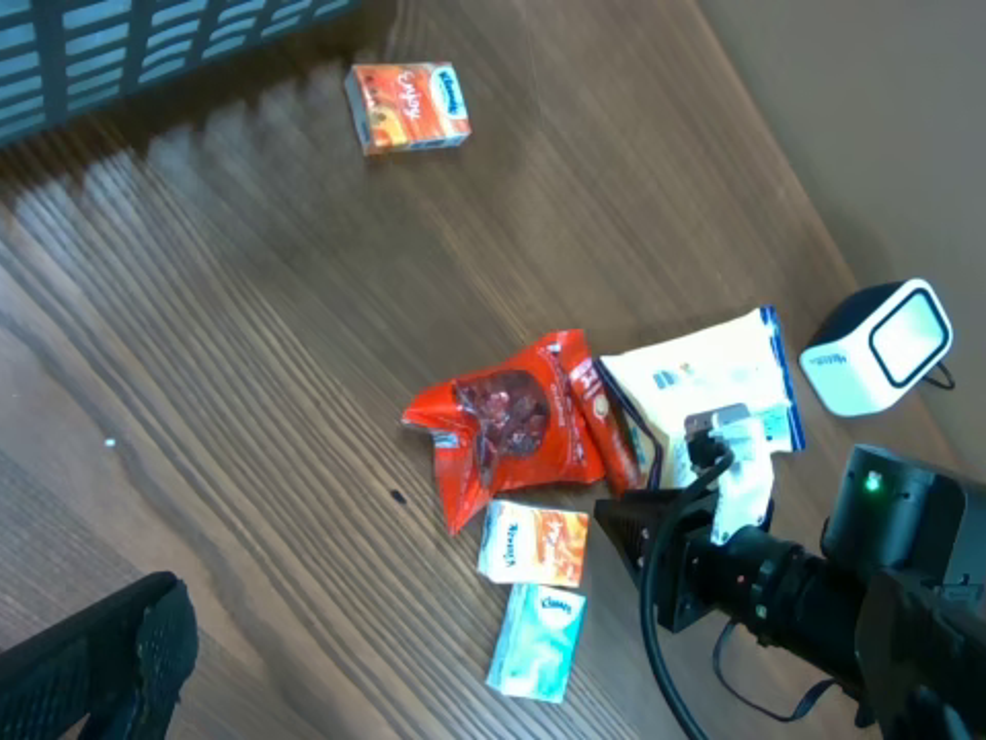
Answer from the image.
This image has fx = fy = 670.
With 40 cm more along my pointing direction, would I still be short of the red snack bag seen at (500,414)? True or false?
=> False
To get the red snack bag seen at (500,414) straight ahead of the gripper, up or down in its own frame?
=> Go down.
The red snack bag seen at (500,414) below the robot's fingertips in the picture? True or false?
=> False.
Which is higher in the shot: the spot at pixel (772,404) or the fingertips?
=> In the shot, the spot at pixel (772,404) appears higher than the fingertips.
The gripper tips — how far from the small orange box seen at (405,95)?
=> roughly 41.0 cm
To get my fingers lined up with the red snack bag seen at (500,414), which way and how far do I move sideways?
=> Best guess: 1.7 cm to the left.
